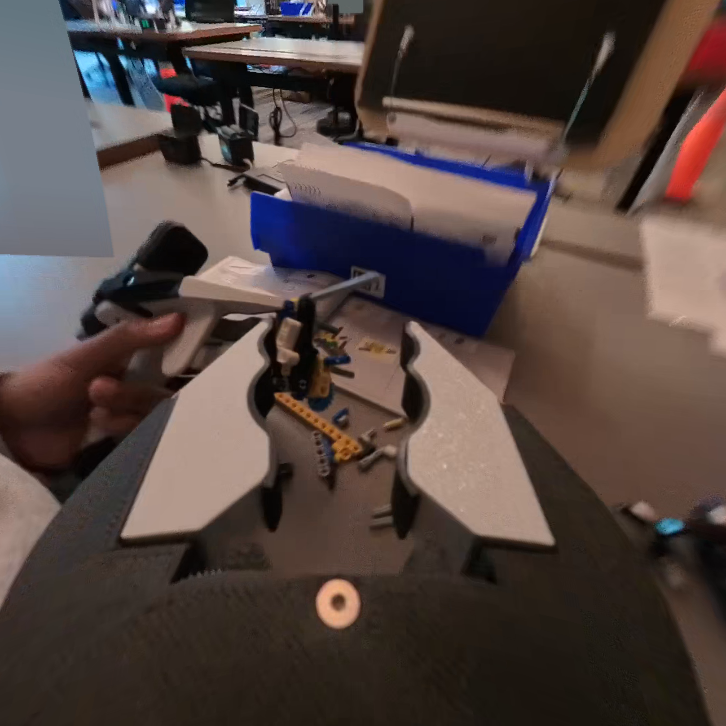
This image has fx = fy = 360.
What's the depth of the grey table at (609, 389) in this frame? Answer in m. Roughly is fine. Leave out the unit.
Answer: 0.35
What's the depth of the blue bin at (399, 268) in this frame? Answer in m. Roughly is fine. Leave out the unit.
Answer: 0.36
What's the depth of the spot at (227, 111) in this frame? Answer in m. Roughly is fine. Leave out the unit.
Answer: 2.26
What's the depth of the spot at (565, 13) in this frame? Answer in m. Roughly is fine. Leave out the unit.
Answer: 0.36
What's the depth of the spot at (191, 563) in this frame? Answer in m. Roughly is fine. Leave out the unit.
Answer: 0.06
